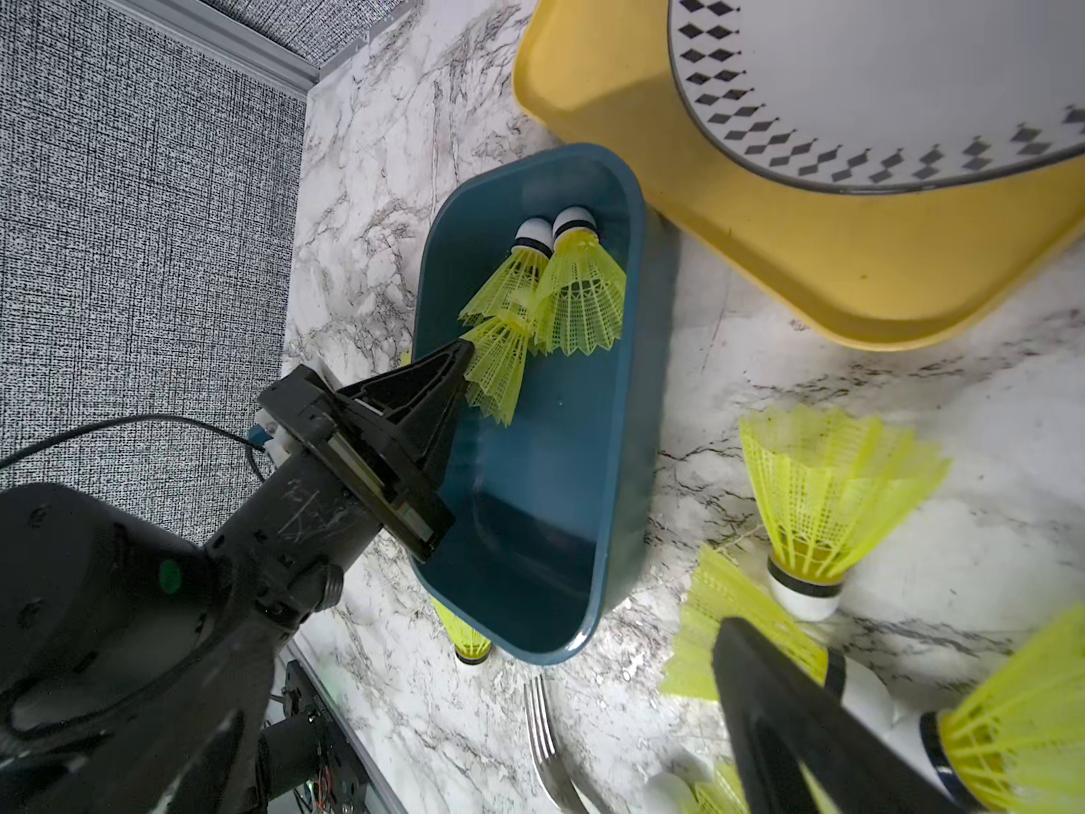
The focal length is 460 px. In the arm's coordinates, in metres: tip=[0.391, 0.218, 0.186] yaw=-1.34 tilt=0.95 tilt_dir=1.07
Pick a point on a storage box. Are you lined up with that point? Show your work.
Storage box: pixel (567, 493)
Spot straight below the gripper: (758, 542)
Error right in the image ≈ -0.111 m
Error up in the image ≈ 0.015 m
Image right, in the arm's axes = (cos(yaw), sin(yaw)) = (cos(-1.34), sin(-1.34)) = (0.229, -0.973)
Image up, in the arm's axes = (-sin(yaw), cos(yaw)) = (0.973, 0.229)
Move = error right × image right + error up × image up = -0.111 × (0.229, -0.973) + 0.015 × (0.973, 0.229) = (-0.011, 0.111) m
Target = tip + move = (0.391, 0.218) + (-0.011, 0.111) = (0.380, 0.329) m
Length of the move = √((-0.011)² + 0.111²) = 0.112 m
Lined up (within 0.02 m)? 0.112 ≥ 0.02, so no
